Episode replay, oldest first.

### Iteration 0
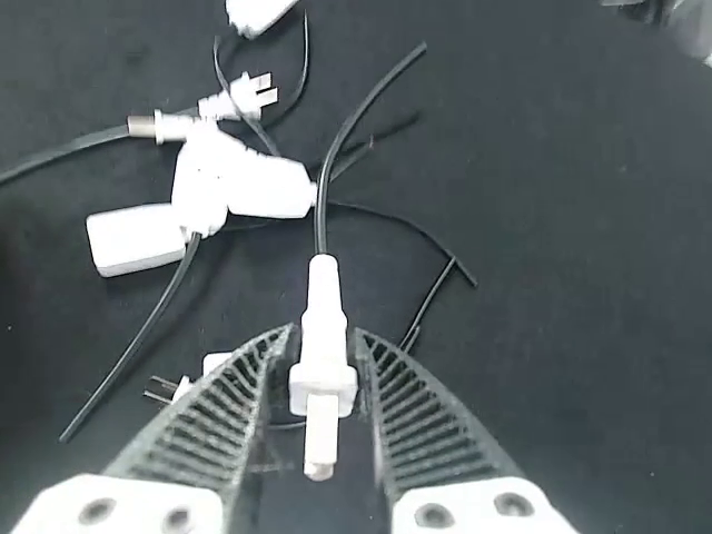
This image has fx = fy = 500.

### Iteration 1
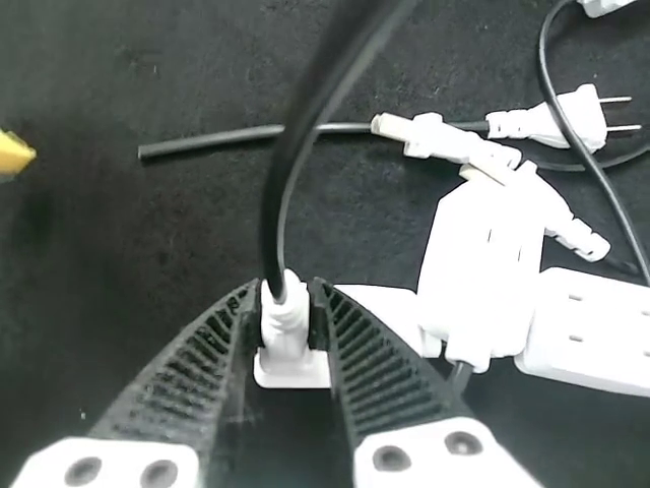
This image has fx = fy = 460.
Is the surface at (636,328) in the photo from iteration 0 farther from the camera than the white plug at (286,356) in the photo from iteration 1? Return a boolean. true

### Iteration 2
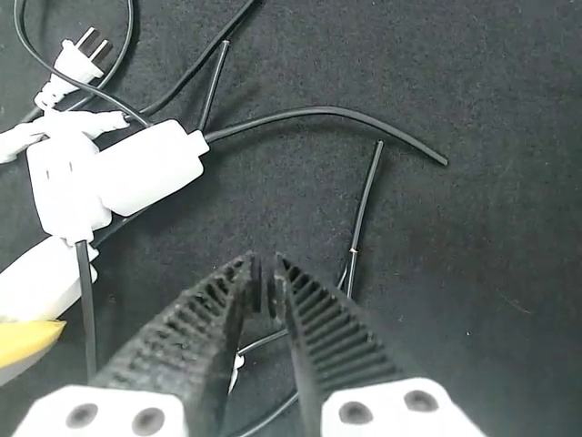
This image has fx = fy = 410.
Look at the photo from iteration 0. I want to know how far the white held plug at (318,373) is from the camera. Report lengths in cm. around 11.8 centimetres
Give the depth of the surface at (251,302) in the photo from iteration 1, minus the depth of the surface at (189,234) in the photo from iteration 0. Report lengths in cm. -17.2 centimetres

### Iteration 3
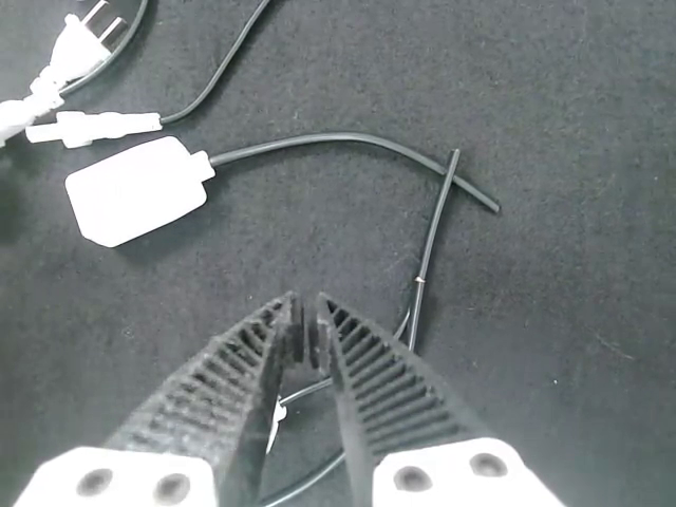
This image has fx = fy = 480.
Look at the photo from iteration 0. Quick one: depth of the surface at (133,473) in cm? around 8.0 centimetres
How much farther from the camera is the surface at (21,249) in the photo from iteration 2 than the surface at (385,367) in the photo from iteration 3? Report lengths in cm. 11.3 centimetres
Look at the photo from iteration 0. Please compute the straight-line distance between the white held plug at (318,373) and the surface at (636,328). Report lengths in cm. around 28.9 centimetres
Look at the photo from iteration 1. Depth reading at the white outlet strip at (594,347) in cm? around 13.6 centimetres
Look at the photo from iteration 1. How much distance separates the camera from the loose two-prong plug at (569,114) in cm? around 17.1 centimetres
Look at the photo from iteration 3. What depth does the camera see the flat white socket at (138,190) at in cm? around 19.2 centimetres
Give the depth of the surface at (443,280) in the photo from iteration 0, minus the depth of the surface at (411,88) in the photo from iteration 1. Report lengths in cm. 13.9 centimetres
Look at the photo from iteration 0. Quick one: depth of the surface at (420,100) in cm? around 35.9 centimetres
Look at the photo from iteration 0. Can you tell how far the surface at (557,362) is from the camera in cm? around 31.7 centimetres
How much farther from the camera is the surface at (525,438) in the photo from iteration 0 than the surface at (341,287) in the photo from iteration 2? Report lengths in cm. 10.1 centimetres
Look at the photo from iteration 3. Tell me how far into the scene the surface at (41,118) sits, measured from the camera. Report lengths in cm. around 21.7 centimetres
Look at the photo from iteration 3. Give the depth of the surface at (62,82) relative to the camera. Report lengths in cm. around 21.8 centimetres
